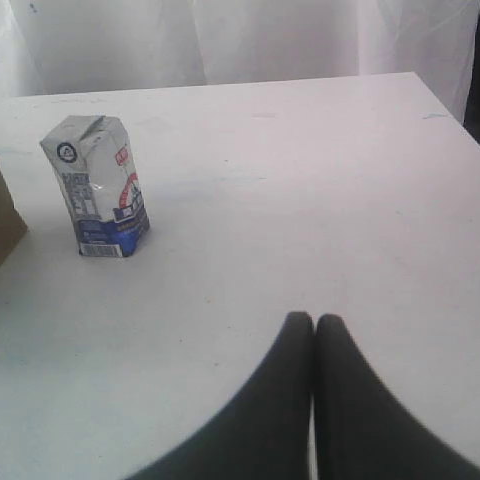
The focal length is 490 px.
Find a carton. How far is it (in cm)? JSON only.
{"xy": [94, 187], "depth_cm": 36.2}
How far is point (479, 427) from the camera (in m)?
0.266
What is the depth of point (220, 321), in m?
0.338
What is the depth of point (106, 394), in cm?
29.5
